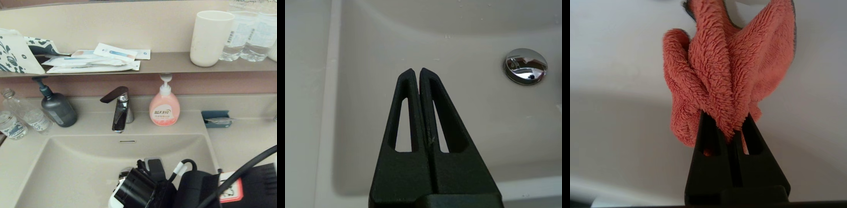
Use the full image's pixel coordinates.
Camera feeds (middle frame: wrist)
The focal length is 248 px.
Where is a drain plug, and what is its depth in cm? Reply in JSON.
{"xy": [525, 65], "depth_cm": 41.0}
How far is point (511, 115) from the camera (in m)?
0.38
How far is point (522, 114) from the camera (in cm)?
37.7
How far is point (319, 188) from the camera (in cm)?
20.9
